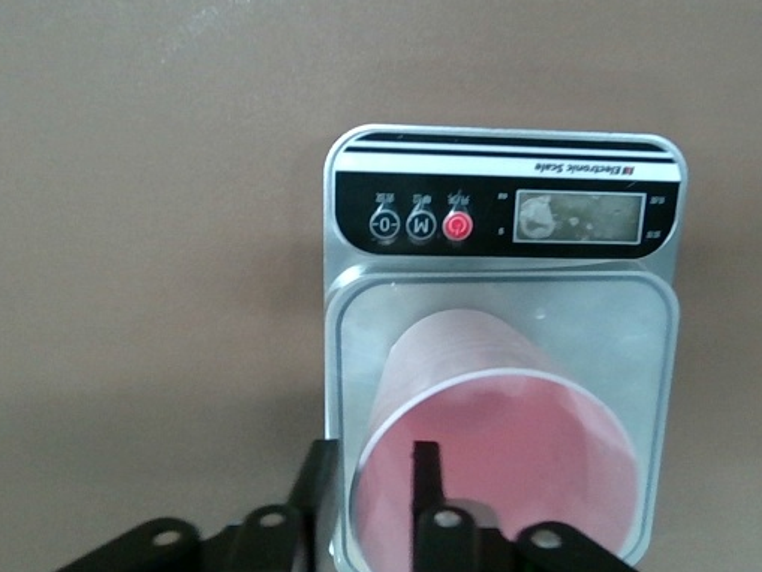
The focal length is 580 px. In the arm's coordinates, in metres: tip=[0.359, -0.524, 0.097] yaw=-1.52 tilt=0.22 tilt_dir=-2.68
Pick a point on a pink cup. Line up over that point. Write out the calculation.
Pink cup: pixel (535, 449)
Going straight down, the gripper lands at: (374, 467)
Offset right in the image ~ 0.059 m
Offset up in the image ~ -0.024 m (as if seen from straight overhead; perspective puts the point's pixel above the landing spot)
Image right, in the arm's axes = (cos(yaw), sin(yaw)) = (cos(-1.52), sin(-1.52)) = (0.051, -0.999)
Image up, in the arm's axes = (-sin(yaw), cos(yaw)) = (0.999, 0.051)
Move = offset right * image right + offset up * image up = 0.059 * (0.051, -0.999) + (-0.024) * (0.999, 0.051) = (-0.021, -0.060) m
New position = tip + move = (0.359, -0.524) + (-0.021, -0.060) = (0.338, -0.584) m
Distance to move = sqrt((-0.021)**2 + (-0.060)**2) = 0.064 m
Lined up already (within 0.02 m)? 0.064 >= 0.02, so no
